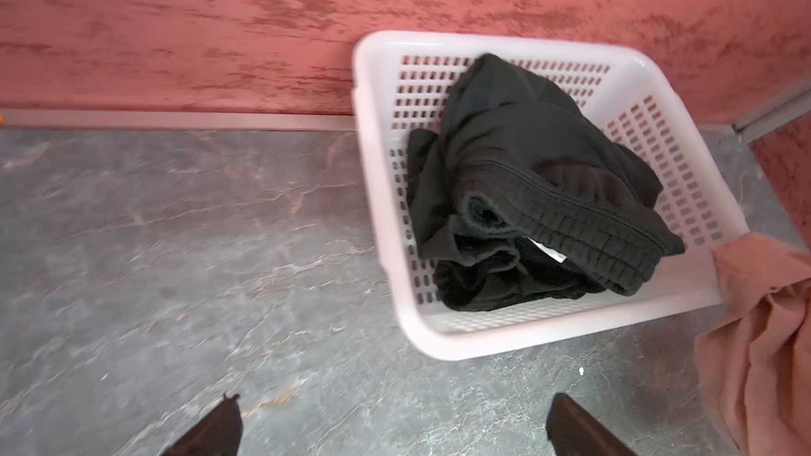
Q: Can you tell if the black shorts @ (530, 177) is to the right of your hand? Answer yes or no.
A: yes
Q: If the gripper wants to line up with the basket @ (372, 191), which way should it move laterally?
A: left
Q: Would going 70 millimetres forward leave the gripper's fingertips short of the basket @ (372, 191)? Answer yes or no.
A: yes
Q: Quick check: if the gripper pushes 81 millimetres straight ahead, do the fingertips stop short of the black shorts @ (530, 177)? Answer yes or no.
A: yes
